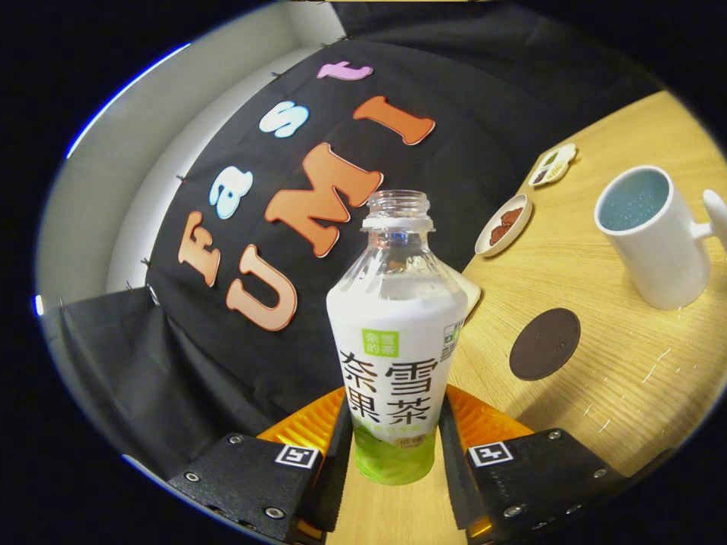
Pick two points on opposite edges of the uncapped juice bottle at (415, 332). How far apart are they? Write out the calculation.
Actual size ≈ 5.3 cm
Endpoints: (337, 348), (463, 323)
Apparent size = sqrt((463 - 337)^2 + (348 - 323)^2) = 128 px
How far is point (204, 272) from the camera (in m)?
0.796
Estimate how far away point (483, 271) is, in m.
0.530
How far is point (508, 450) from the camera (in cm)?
6.6
